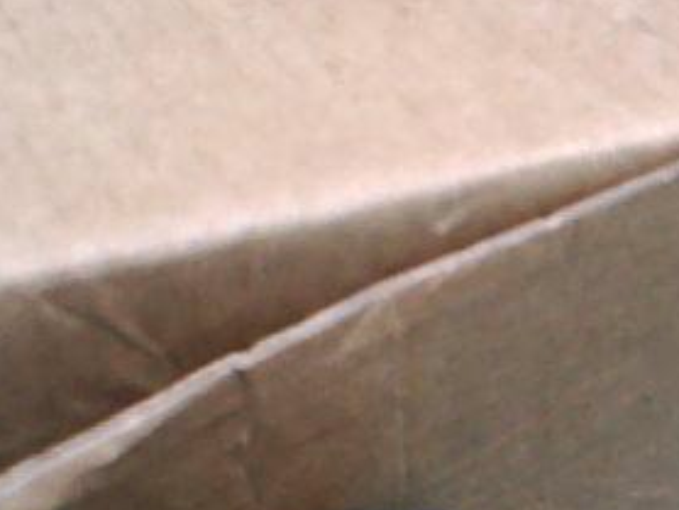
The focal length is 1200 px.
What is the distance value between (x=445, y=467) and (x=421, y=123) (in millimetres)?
38

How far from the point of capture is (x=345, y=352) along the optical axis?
0.108 meters

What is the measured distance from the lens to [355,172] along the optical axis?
10.7 centimetres

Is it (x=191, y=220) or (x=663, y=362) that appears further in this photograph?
(x=663, y=362)

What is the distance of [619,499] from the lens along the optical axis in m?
0.155

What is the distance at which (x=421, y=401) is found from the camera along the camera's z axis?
0.391 feet

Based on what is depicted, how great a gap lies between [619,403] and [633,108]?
3.8 cm

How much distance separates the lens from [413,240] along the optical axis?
0.109m

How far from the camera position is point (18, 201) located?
0.322 feet

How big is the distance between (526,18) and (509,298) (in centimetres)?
3.5

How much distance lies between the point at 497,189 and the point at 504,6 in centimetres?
3.3

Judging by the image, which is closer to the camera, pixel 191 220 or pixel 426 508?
pixel 191 220

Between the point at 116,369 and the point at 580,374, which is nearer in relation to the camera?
the point at 116,369

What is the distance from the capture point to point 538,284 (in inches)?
4.70

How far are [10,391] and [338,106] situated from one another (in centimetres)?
4.1

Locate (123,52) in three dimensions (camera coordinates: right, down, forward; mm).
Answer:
(-21, -20, 118)

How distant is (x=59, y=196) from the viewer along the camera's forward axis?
0.325ft

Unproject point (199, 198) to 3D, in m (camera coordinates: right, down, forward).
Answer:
(-0.012, -0.005, 0.101)

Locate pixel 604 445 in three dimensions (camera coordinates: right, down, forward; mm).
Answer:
(32, 23, 145)

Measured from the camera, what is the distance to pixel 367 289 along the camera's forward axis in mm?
109
